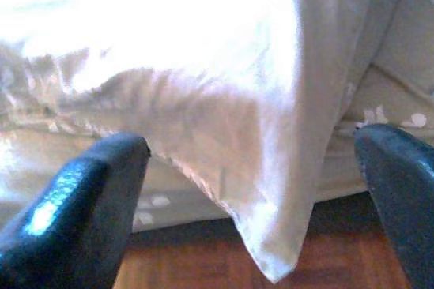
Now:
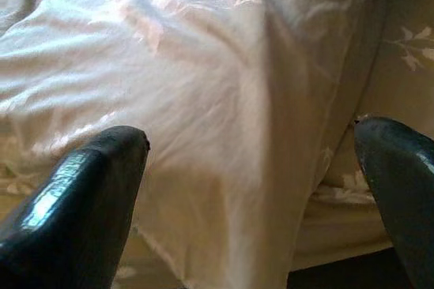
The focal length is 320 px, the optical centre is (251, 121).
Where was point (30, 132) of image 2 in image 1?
[70, 69]
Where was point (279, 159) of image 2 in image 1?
[310, 86]
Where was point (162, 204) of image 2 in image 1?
[199, 131]
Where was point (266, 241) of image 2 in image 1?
[298, 159]
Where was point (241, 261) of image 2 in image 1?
[275, 177]
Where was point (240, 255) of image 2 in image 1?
[275, 172]
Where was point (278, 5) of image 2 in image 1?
out of view
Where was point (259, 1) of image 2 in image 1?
out of view
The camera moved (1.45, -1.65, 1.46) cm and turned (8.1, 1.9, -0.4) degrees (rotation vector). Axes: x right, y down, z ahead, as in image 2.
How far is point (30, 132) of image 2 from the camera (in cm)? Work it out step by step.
Same point in image 1: (70, 69)
Lens distortion: small
Corrected for the turn = (70, 69) rotated by (-8.1, -1.9, 0.4) degrees = (58, 113)
Disparity in x = 58 - 30 = 28 px
Pixels from centre = 58 - 251 = -193 px
Depth = (focal length * move right - pixels from centre * move ahead) / disparity = (320 * 1.45 - (-193) * 1.46) / 28 = (464 - (-281.78)) / 28 = 745.78 / 28 = 26.6 cm
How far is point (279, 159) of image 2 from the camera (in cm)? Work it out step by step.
Same point in image 1: (310, 86)
Lens distortion: small
Corrected for the turn = (310, 86) rotated by (-8.1, -1.9, 0.4) degrees = (299, 132)
Disparity in y = 132 - 159 = -27 px
Pixels from centre = 132 - 121 = 11 px
Depth = (focal length * move down - pixels from centre * move ahead) / disparity = (320 * (-1.65) - 11 * 1.46) / (-27) = (-528 - 16.06) / (-27) = -544.06 / (-27) = 20.2 cm
